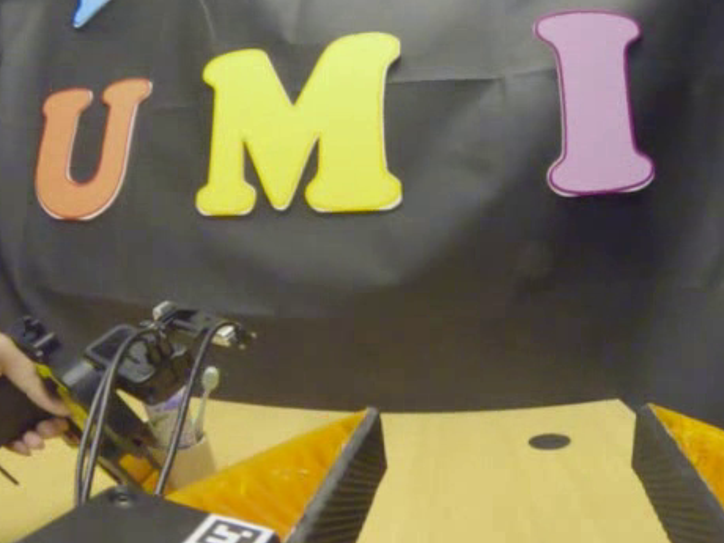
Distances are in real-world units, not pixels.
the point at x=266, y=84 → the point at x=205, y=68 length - 151 mm
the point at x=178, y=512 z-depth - 91 mm
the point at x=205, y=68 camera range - 834 mm
